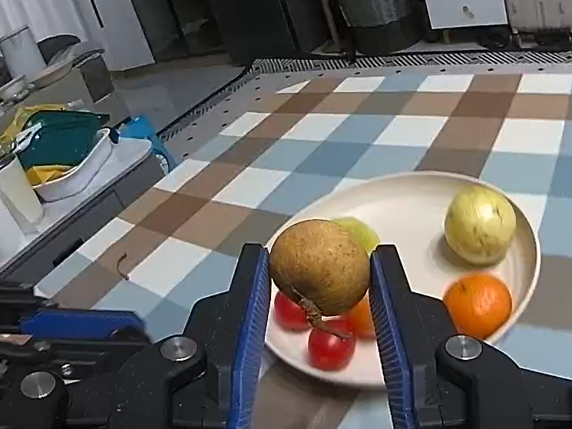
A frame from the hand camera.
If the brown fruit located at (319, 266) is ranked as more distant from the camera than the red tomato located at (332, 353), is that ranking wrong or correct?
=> Wrong
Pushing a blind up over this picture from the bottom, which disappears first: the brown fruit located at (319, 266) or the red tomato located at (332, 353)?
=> The red tomato
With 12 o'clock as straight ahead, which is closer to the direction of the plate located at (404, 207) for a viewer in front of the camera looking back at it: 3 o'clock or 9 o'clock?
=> 9 o'clock
